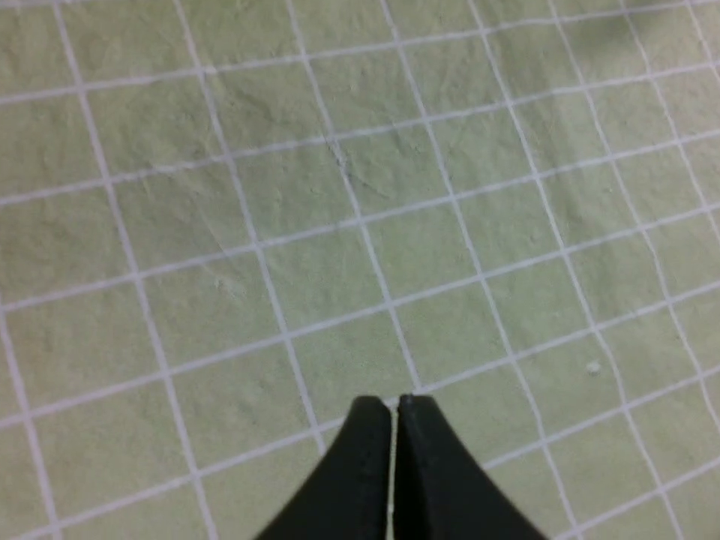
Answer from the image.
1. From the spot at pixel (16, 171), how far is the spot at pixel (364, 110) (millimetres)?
Between the spot at pixel (16, 171) and the spot at pixel (364, 110), the distance is 147 mm.
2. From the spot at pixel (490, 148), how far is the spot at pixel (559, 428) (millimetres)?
Between the spot at pixel (490, 148) and the spot at pixel (559, 428), the distance is 136 mm.
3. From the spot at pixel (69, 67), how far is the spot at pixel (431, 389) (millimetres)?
Between the spot at pixel (69, 67) and the spot at pixel (431, 389), the distance is 200 mm.
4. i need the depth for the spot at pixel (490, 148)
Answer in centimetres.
Measured from the camera, the spot at pixel (490, 148) is 33 cm away.
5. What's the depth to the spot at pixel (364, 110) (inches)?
The z-distance from the camera to the spot at pixel (364, 110) is 12 in.
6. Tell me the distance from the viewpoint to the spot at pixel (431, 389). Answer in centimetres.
Along the camera's viewing axis, the spot at pixel (431, 389) is 29 cm out.
